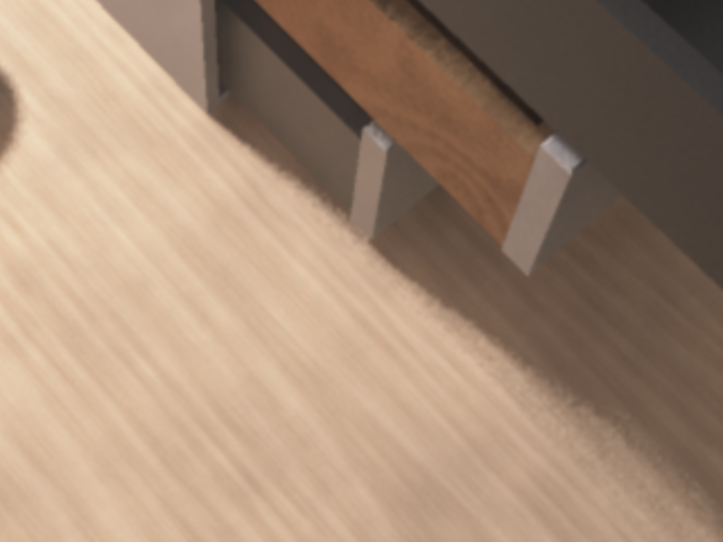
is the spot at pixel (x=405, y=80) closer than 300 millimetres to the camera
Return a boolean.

False

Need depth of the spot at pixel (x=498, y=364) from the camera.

629 millimetres

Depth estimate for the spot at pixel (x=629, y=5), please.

397 millimetres

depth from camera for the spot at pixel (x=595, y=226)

651 millimetres

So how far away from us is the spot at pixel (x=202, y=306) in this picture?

630 millimetres

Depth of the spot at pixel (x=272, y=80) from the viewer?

609 millimetres

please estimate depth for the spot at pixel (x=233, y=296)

632 millimetres

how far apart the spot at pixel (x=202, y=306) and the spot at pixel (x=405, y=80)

155 millimetres

